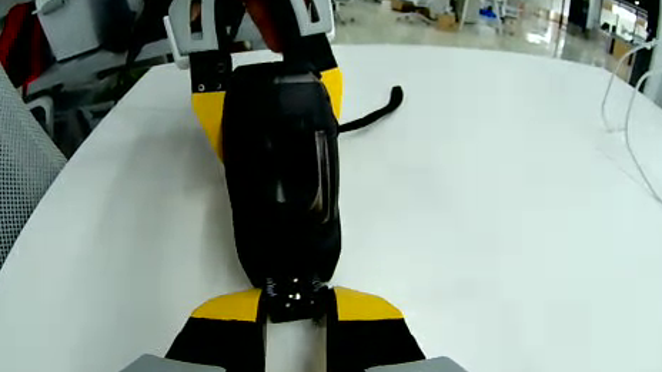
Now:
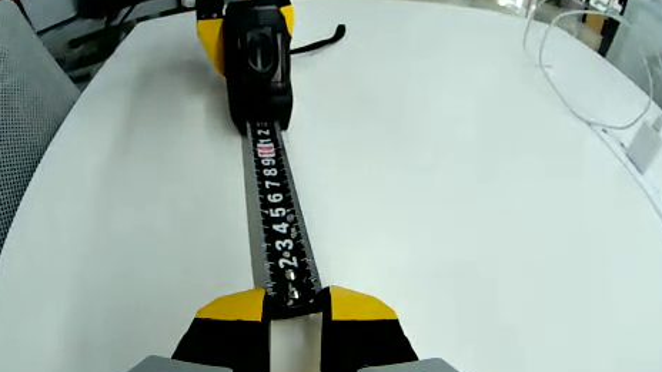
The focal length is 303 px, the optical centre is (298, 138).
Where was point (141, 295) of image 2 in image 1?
out of view
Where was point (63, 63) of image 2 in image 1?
[83, 97]
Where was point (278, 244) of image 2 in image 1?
out of view
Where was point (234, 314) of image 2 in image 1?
on the gripper
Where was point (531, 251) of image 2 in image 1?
out of view
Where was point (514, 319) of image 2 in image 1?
out of view
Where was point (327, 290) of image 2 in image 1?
on the gripper
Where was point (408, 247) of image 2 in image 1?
out of view
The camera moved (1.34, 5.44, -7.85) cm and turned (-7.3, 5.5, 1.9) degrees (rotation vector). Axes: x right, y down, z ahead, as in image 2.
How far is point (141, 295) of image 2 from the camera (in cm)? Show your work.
In image 1: out of view, so can't triangulate
Depth by eye ≈ 12.1 cm
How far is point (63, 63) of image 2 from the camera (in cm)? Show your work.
In image 1: (83, 97)
Lens distortion: too large to triangulate
Depth by eye ≈ 117.4 cm
